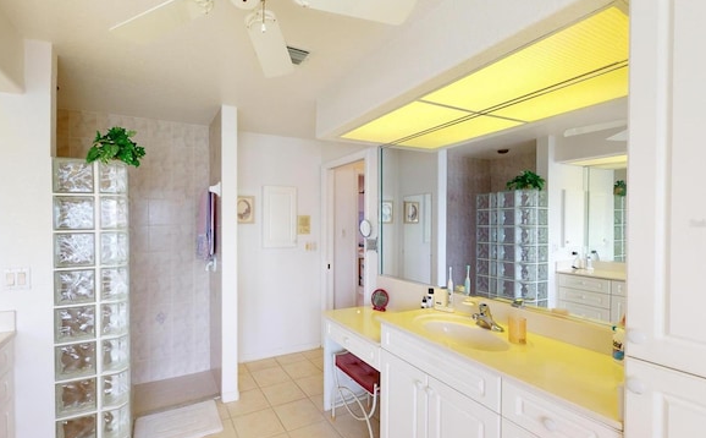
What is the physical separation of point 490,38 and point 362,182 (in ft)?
12.9

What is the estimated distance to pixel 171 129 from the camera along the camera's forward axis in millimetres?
3261

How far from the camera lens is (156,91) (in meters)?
2.48

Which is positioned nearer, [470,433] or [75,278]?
[470,433]

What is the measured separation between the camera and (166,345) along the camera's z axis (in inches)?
127

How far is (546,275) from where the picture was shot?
1.81 meters

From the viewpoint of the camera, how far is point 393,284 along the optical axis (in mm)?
2863

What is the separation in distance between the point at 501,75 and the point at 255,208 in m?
2.75

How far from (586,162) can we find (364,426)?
223 centimetres

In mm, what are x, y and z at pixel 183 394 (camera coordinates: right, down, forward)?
(-1468, 1518, 2920)

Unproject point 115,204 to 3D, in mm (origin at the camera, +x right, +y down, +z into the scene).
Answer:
(-1384, -81, 1961)

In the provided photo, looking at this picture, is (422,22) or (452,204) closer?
(422,22)

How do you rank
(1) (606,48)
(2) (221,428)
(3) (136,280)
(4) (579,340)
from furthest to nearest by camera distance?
(3) (136,280), (2) (221,428), (4) (579,340), (1) (606,48)

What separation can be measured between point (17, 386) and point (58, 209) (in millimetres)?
967

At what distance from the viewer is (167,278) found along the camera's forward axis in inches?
127

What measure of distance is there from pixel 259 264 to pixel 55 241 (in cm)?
197

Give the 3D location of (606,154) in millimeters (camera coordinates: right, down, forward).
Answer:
(1103, -279, 1556)

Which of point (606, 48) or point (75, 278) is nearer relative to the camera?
point (606, 48)

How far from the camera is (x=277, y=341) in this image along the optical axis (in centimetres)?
379

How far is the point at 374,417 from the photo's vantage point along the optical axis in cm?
268

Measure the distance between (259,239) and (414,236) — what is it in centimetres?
179

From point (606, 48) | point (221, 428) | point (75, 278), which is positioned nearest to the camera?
point (606, 48)

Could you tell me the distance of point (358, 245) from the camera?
476 cm
